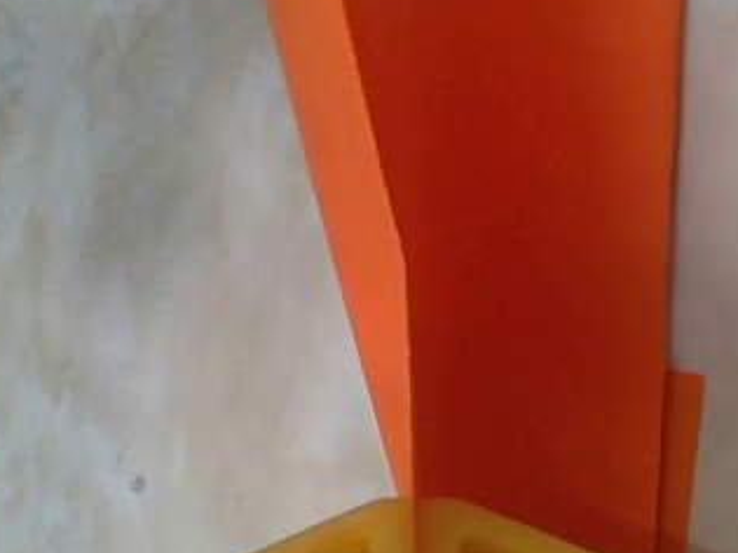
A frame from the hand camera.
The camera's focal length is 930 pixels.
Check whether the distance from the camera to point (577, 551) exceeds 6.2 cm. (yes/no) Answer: Yes.
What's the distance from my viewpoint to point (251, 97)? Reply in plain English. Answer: The camera sees point (251, 97) at a depth of 0.161 m.
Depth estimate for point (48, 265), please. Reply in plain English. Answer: In this image, the depth of point (48, 265) is roughly 0.233 m.
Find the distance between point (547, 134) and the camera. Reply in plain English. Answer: The camera sees point (547, 134) at a depth of 0.095 m.
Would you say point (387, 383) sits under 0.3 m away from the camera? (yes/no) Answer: Yes.
